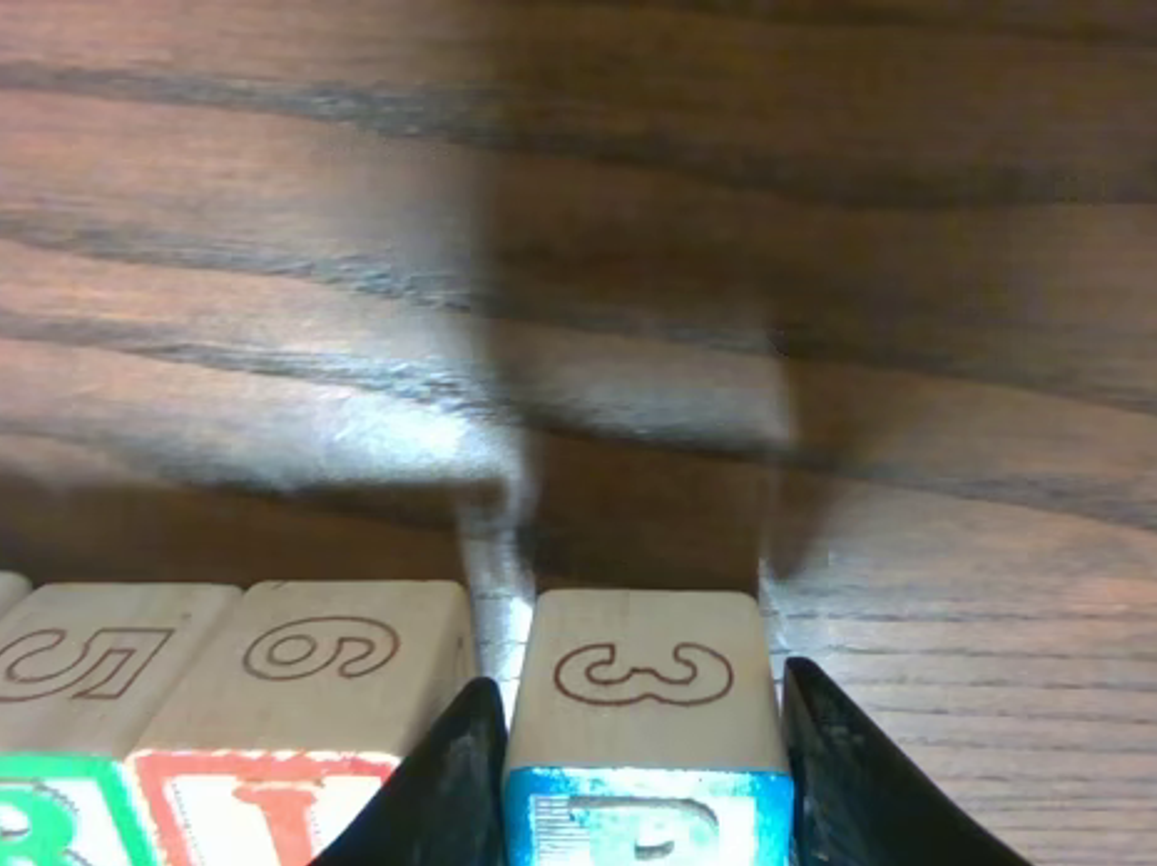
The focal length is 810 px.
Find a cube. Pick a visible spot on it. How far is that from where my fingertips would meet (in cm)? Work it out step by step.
Where the fingertips would meet: at (619, 740), depth ≈ 9.5 cm
Cube: at (648, 792), depth ≈ 7.9 cm
Forward = object depth − fingertip depth = 7.9 − 9.5 = -1.6 cm
Right of the fingertips ≈ 0.3 cm
Down from the fingertips ≈ -0.1 cm
Total distance = √(forward² + right² + down²) = √((-1.6)² + 0.3² + (-0.1)²) = 1.6 cm
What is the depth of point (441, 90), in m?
0.083
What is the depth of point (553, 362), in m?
0.095
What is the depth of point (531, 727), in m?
0.083
